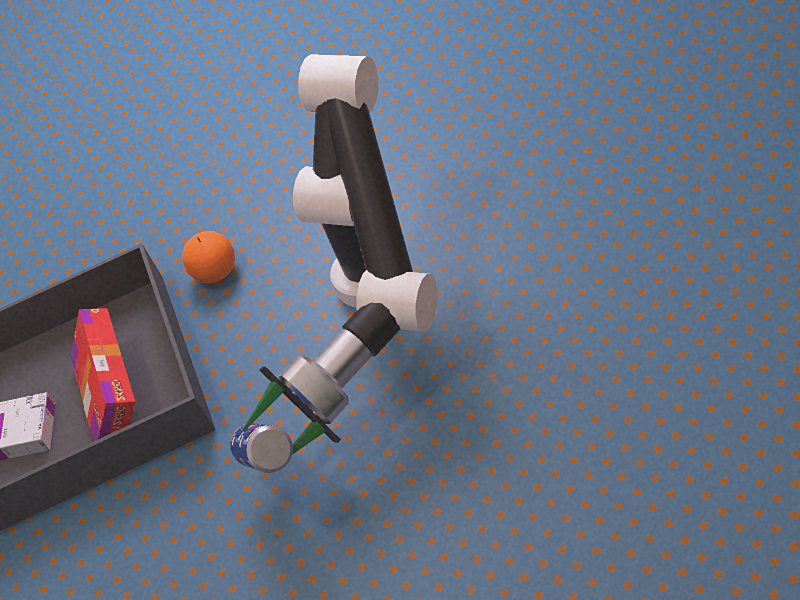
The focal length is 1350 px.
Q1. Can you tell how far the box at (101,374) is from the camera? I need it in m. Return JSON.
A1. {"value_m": 1.72}

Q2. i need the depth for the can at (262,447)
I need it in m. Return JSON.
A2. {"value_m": 1.52}

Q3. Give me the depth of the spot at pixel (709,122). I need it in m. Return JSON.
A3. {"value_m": 1.86}

